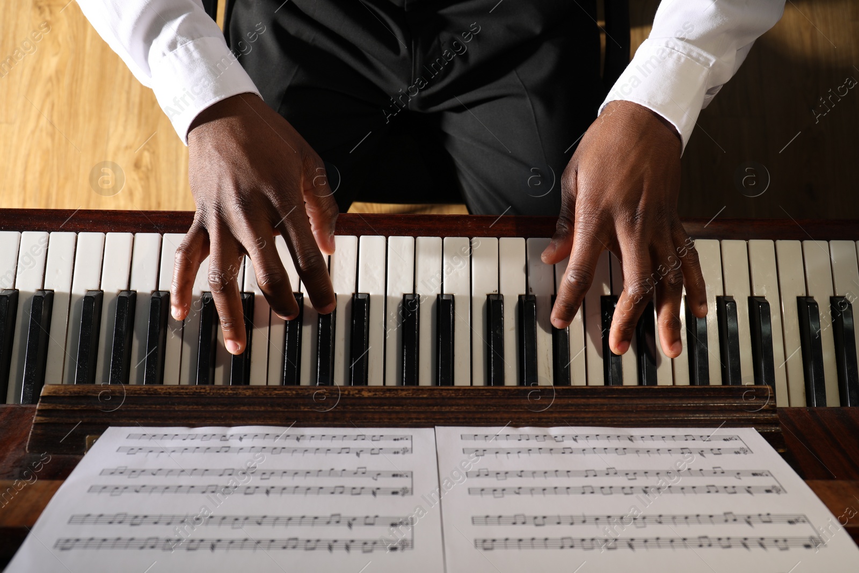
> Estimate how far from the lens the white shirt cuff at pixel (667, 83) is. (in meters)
0.512
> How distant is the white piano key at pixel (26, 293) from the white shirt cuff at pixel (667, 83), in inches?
22.4
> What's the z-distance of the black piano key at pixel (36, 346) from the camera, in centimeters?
49.2
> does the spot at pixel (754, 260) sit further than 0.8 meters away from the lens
No
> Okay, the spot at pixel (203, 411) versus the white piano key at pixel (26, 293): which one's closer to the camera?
spot at pixel (203, 411)
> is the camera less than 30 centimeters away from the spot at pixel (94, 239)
No
